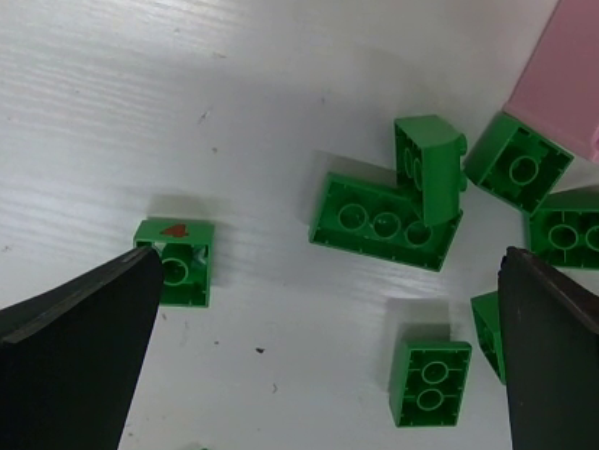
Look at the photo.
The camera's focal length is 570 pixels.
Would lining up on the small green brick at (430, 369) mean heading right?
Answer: Yes
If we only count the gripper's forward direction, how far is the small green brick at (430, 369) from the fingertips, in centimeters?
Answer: 3.2 cm
